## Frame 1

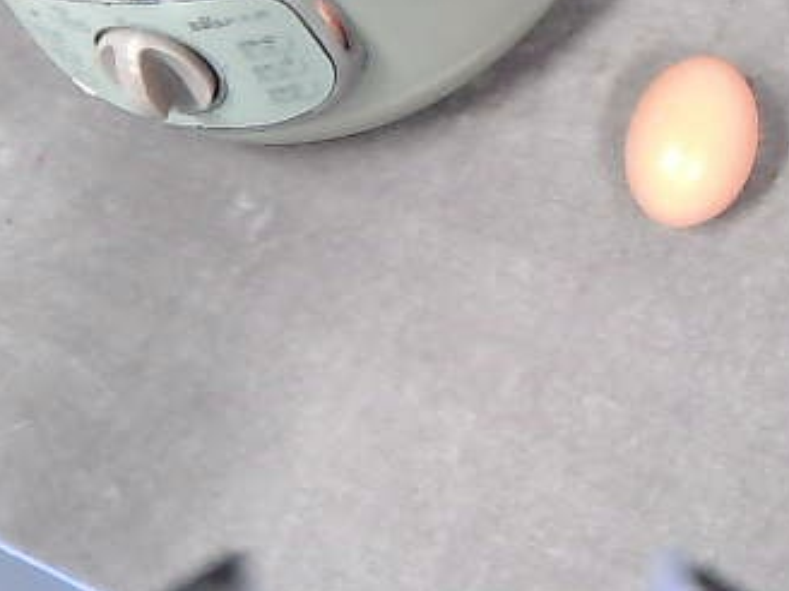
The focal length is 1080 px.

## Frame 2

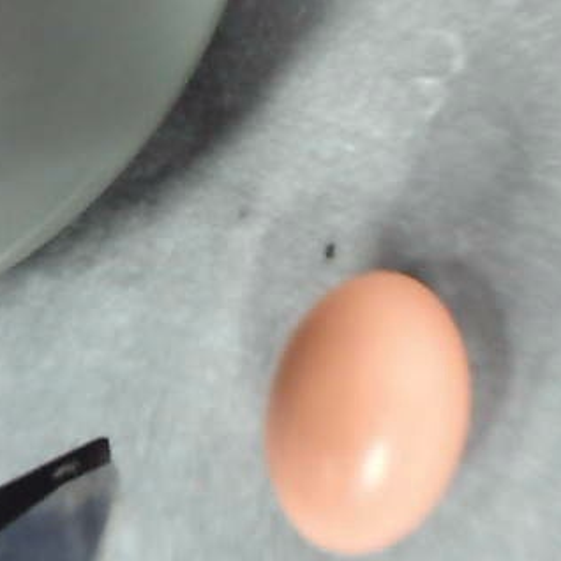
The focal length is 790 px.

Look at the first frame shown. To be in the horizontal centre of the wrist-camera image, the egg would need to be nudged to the left.
